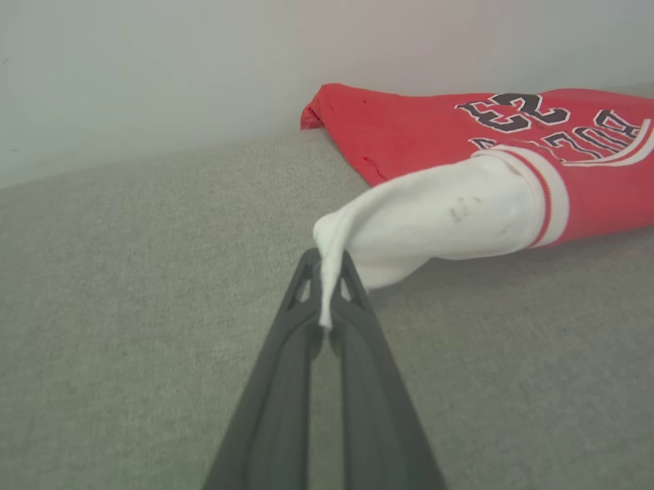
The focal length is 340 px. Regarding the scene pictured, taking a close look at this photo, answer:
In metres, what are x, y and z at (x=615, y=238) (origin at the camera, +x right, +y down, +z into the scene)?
(0.181, -0.004, 0.199)

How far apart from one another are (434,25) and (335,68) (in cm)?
14.3

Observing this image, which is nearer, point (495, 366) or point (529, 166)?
point (529, 166)

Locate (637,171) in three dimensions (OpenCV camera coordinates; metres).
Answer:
(0.208, -0.049, 0.209)

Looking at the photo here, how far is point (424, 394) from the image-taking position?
150 mm

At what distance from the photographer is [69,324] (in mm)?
185

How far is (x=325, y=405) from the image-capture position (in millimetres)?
148

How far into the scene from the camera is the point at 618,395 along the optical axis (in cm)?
14.4

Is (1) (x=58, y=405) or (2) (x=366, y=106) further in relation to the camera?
(2) (x=366, y=106)

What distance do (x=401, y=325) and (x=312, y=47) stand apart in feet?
1.272

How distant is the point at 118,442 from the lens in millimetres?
146

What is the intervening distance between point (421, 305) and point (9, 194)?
351mm

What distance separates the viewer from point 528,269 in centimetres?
18.7

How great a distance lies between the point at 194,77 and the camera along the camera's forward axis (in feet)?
1.364

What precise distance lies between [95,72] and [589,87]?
765 millimetres

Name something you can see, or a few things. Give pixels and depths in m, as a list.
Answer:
- pale wall [106, 80]: 0.397 m

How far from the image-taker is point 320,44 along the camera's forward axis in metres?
0.417

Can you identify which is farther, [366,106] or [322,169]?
[366,106]
